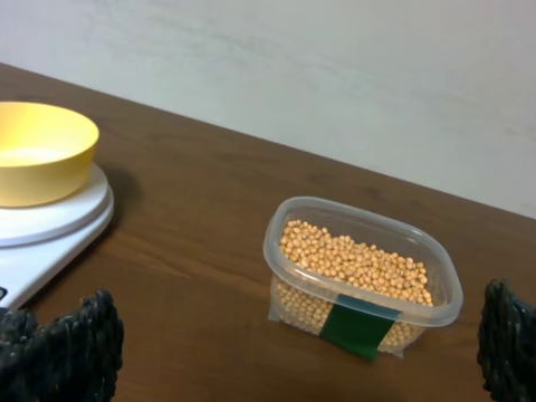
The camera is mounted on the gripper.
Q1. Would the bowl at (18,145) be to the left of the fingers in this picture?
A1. Yes.

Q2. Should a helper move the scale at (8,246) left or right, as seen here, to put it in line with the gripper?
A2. right

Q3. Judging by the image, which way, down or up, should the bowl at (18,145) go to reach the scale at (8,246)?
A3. down

